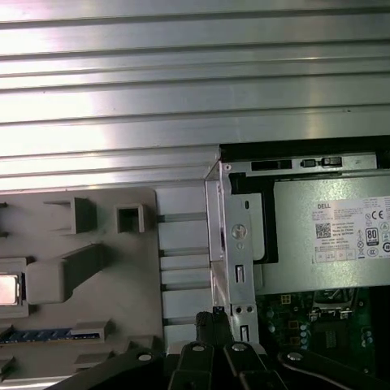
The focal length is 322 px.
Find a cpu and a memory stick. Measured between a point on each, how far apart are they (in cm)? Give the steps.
Cpu: at (3, 289), depth: about 34.9 cm
Memory stick: at (39, 333), depth: about 35.1 cm
Difference in the image plane: about 6.2 cm
Depth difference = 35.1 - 34.9 = 0.2 cm
Straight-line distance = sqrt(difference in the image plane^2 + depth difference^2) = sqrt(6.2^2 + 0.2^2) = 6.2 cm
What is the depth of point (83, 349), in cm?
36.0
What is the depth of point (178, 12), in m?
0.384
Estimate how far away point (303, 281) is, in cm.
21.8
